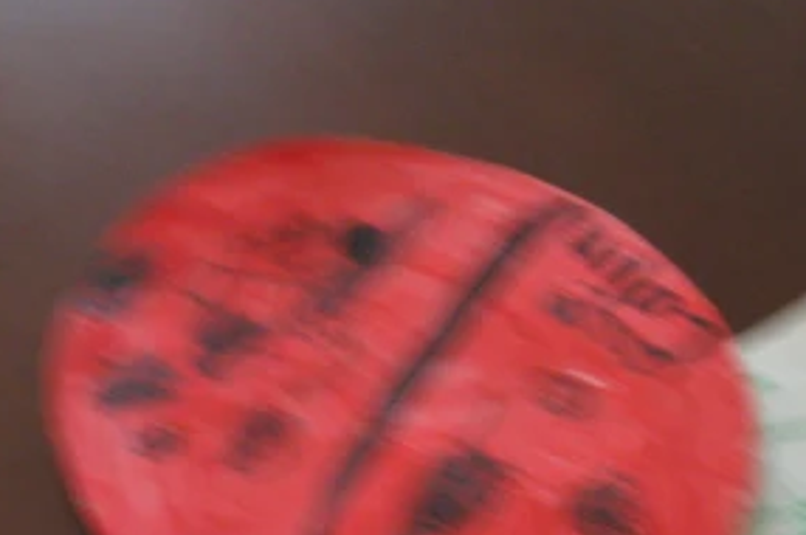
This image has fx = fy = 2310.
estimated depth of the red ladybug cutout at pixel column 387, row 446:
45.8 cm
